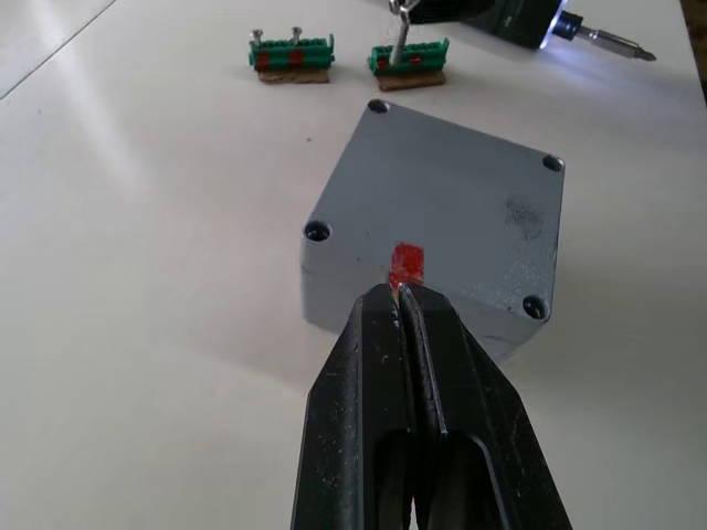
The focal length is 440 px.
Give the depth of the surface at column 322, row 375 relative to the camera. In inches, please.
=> 2.7 inches
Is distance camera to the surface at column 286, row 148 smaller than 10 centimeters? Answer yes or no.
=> no
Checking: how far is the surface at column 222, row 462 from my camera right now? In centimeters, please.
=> 14.3 centimeters
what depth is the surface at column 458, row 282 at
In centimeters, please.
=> 12.4 centimeters
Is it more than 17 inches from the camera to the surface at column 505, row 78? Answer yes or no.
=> no
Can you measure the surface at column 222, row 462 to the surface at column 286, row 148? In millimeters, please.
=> 150 millimeters
